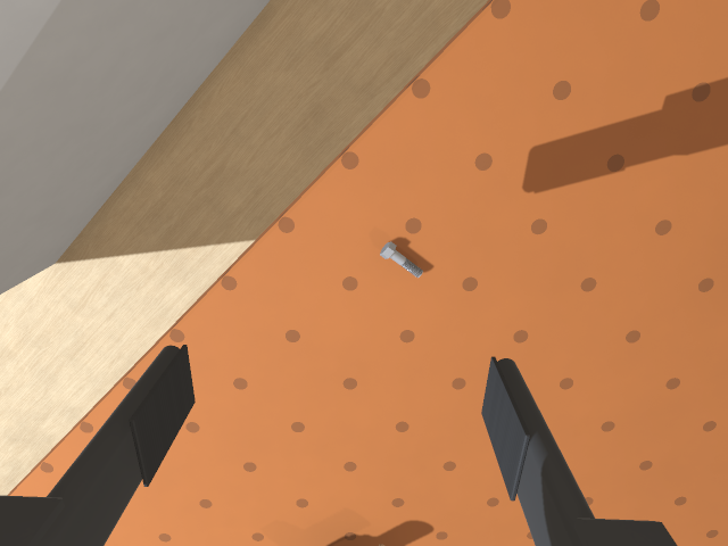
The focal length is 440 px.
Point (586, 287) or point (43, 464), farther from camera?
point (43, 464)
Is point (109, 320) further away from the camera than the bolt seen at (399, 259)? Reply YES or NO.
YES
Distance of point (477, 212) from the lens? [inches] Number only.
10.3
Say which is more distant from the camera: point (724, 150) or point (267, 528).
point (267, 528)
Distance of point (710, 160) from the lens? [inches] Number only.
10.0
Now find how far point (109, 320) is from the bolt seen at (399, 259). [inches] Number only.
38.4
